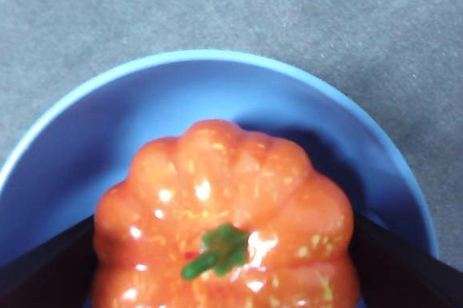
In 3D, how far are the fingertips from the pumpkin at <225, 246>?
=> Approximately 0.033 m.
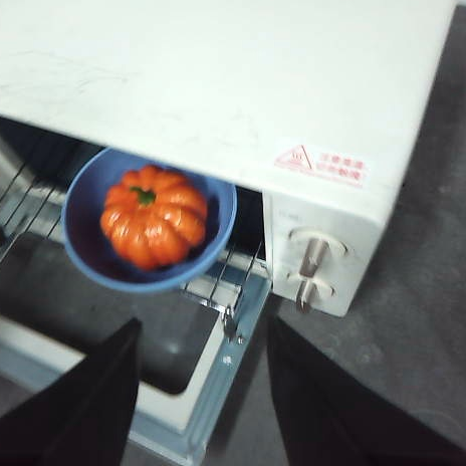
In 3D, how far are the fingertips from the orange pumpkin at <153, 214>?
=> Approximately 0.208 m.
